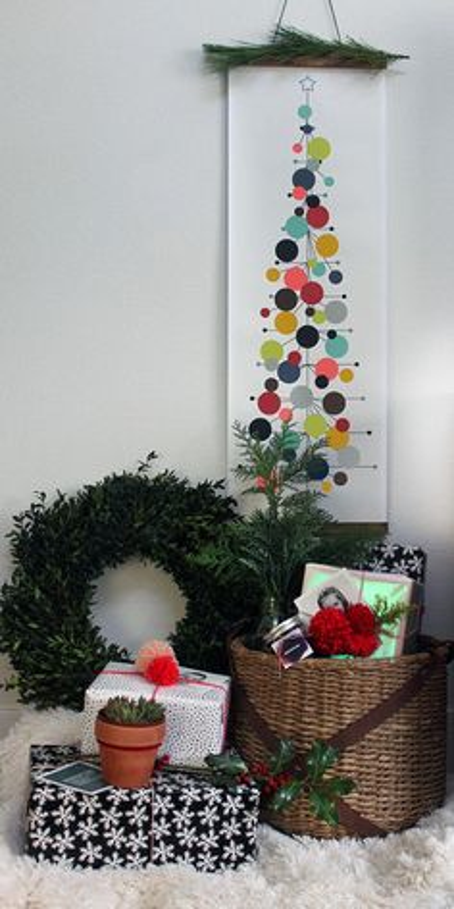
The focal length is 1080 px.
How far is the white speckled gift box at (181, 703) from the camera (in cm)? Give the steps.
Edges: (82, 712), (228, 712)
Physical size ≈ 26.7 cm
Size in pixels = 228 - 82 = 146 px
Depth = focal length * physical size / size in pixels = 1080 * 26.7 / 146 = 197.5 cm
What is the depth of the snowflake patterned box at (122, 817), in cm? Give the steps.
Edges: (27, 802), (258, 820)
Physical size ≈ 38.6 cm
Size in pixels = sqrt((258 - 27)^2 + (820 - 802)^2) = 232 px
Depth = focal length * physical size / size in pixels = 1080 * 38.6 / 232 = 179.7 cm
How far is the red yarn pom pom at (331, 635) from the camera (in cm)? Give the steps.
Edges: (329, 607), (329, 657)
Physical size ≈ 9.1 cm
Size in pixels = 657 - 607 = 50 px
Depth = focal length * physical size / size in pixels = 1080 * 9.1 / 50 = 196.6 cm
